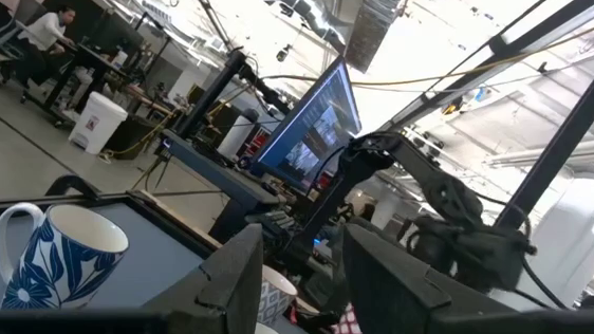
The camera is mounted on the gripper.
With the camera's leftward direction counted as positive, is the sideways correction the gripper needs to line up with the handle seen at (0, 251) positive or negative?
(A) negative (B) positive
(B) positive
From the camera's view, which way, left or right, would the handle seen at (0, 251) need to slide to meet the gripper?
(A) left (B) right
(B) right
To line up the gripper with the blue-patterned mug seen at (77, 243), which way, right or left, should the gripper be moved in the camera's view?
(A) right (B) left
(B) left
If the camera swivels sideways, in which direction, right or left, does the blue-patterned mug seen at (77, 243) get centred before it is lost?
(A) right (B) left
(B) left
